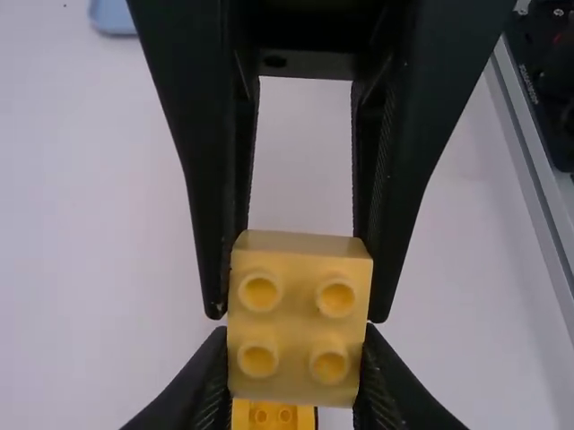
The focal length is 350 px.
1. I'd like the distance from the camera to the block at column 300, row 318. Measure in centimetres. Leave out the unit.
8
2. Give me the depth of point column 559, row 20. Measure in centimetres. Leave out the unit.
38
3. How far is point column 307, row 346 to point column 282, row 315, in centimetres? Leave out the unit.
1
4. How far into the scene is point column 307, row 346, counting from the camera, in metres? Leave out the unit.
0.08
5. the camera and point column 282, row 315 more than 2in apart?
Yep.
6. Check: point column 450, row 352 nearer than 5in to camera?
Nope.
